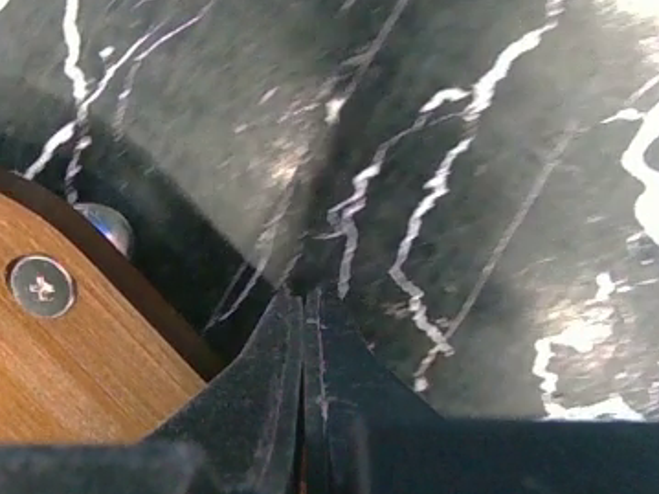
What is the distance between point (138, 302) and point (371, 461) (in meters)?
0.112

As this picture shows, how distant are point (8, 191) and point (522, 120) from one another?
0.300 ft

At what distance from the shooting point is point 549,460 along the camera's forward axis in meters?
0.034

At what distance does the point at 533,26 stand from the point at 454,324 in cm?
5.9

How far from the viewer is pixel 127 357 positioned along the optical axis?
0.143 m

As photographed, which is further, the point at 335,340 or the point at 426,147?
the point at 426,147

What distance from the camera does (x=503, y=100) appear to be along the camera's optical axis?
14.2 cm

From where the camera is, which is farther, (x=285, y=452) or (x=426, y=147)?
(x=426, y=147)

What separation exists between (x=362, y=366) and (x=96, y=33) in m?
0.087

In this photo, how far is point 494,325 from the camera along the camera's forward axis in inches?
6.22

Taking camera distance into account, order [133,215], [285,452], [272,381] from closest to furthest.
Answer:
[285,452] < [272,381] < [133,215]

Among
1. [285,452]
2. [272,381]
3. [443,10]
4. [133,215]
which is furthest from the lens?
[133,215]

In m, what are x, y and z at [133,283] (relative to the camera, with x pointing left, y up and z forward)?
(0.035, -0.006, 0.143)

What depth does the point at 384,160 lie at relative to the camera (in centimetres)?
14.9

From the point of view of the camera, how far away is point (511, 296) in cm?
15.5

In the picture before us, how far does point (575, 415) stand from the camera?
162 millimetres

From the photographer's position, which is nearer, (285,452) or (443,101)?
(285,452)

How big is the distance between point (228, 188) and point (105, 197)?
2.6cm

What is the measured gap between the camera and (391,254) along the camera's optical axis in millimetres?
156

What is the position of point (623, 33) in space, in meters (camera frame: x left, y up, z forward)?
(-0.050, 0.037, 0.135)

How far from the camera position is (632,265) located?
0.150 meters

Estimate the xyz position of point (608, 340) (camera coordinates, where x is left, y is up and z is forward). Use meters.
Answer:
(-0.054, -0.018, 0.156)

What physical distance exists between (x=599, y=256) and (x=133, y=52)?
0.096 meters
